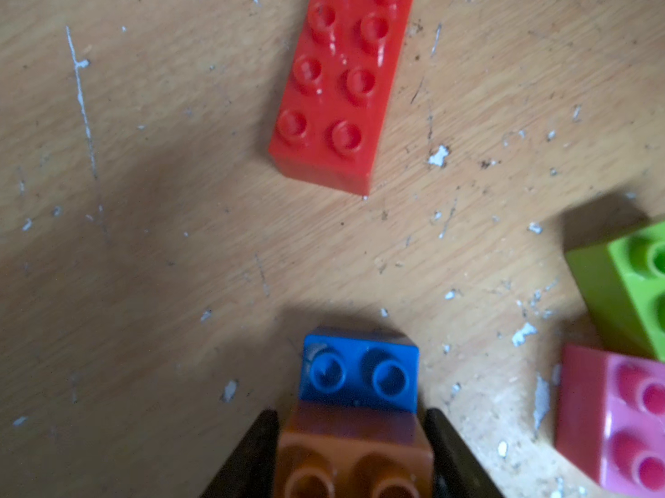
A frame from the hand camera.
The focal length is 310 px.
(1) the move, not forward, that aims the claw at the blue brick at <360, 377> (cm)? Use signs: + is right and up.
Solution: 0.4, 2.2
(2) Sideways, where's the orange brick at <352, 470> compared to the fingertips (cm)? Positive means right.
Solution: 0.2
(3) How much distance separates the camera from the blue brick at <360, 377> (cm)?
Solution: 8.3
